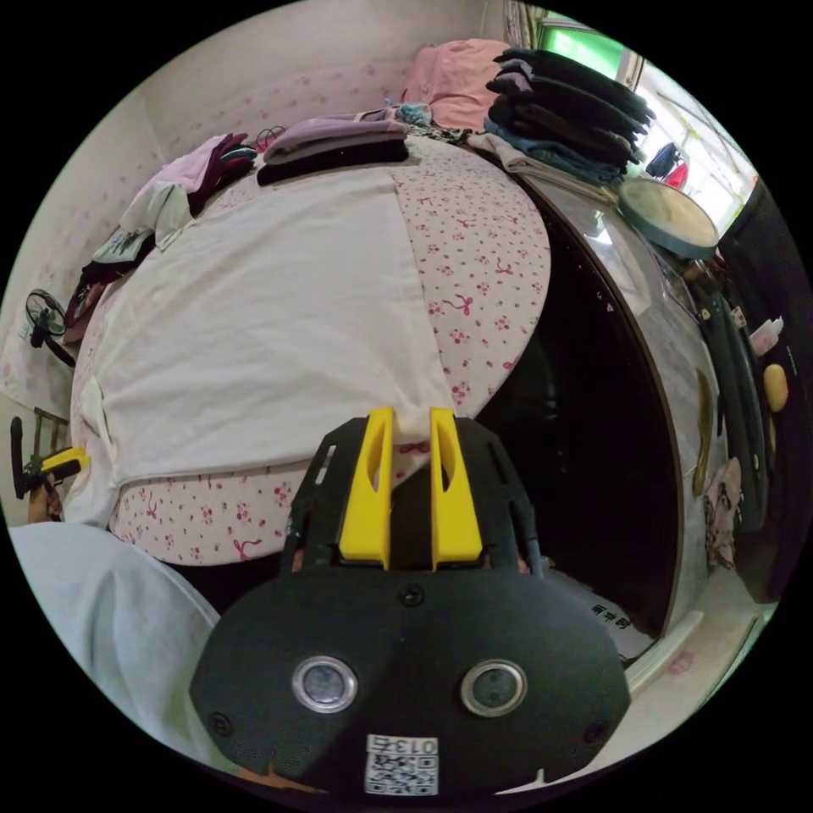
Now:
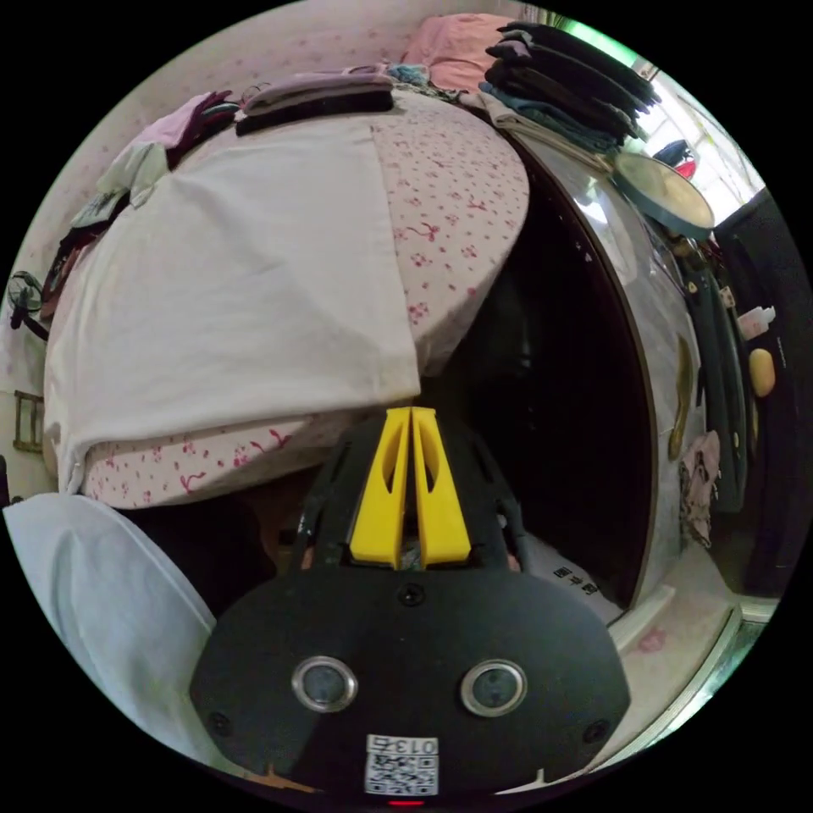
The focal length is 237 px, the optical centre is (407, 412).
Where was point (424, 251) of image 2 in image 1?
[461, 326]
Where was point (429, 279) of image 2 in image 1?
[468, 357]
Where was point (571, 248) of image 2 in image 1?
[592, 299]
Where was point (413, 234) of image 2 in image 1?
[449, 307]
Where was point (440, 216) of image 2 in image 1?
[472, 285]
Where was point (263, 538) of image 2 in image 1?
hidden
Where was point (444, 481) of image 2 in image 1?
moved
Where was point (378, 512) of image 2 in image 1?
moved
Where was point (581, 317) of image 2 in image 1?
[604, 364]
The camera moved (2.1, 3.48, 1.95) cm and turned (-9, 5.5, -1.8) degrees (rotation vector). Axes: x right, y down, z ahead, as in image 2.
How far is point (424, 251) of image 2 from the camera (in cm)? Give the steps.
Same point in image 1: (461, 326)
Lens distortion: too large to triangulate
Estimated depth ≈ 20.4 cm
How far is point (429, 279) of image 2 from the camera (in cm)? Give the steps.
Same point in image 1: (468, 357)
Lens distortion: too large to triangulate
Estimated depth ≈ 20.0 cm
